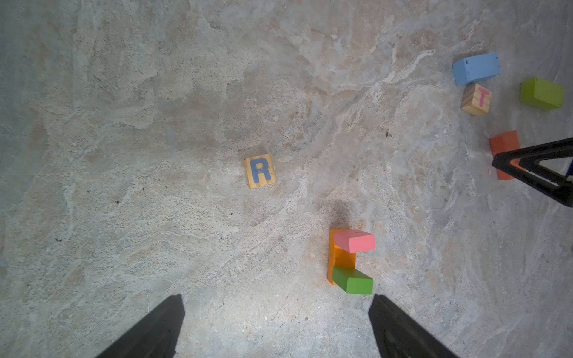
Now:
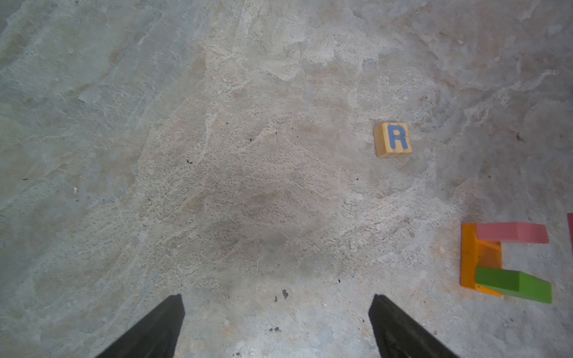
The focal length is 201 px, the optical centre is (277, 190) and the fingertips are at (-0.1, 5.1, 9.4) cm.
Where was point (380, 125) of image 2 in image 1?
[243, 161]
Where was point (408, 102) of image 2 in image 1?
[278, 122]
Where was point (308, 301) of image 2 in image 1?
[198, 326]
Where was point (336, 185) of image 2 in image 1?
[212, 224]
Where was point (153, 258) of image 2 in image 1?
[49, 331]
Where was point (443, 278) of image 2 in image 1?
[313, 277]
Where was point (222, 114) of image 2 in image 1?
[81, 183]
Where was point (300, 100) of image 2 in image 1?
[163, 147]
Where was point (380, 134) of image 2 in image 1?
[246, 169]
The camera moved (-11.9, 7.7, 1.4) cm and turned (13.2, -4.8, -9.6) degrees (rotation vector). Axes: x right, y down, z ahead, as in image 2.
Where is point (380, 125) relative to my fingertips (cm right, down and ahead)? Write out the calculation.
Same point in image 1: (243, 161)
Lens distortion: small
Without the rotation = (243, 161) rotated by (-13.2, 4.8, 9.6) degrees = (262, 204)
Shift in x = 262 - 380 = -118 px
Pixels from centre = 262 - 277 = -15 px
Depth = (focal length · move right - pixels from centre · move ahead) / shift = (201 · (-11.9) - (-15) · 1.4) / (-118) = (-2391.9 - (-21)) / (-118) = -2370.9 / (-118) = 20.1 cm
Right of the camera ≈ 10.4 cm
Down from the camera ≈ -6.1 cm
Offset = (right, down, depth) - fingertips = (10.4, -6.1, 20.1) - (-0.1, 5.1, 9.4) = (10.5, -11.2, 10.7) cm
Would closing now pinch that exact spot? no
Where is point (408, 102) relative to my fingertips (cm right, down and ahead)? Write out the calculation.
Same point in image 1: (278, 122)
Lens distortion: small
Without the rotation = (278, 122) rotated by (-13.2, 4.8, 9.6) degrees = (302, 173)
Shift in x = 302 - 408 = -106 px
Pixels from centre = 302 - 277 = 25 px
Depth = (focal length · move right - pixels from centre · move ahead) / shift = (201 · (-11.9) - 25 · 1.4) / (-106) = (-2391.9 - 35) / (-106) = -2426.9 / (-106) = 22.9 cm
Right of the camera ≈ 15.0 cm
Down from the camera ≈ -9.3 cm
Offset = (right, down, depth) - fingertips = (15.0, -9.3, 22.9) - (-0.1, 5.1, 9.4) = (15.1, -14.4, 13.5) cm
Would closing now pinch that exact spot? no
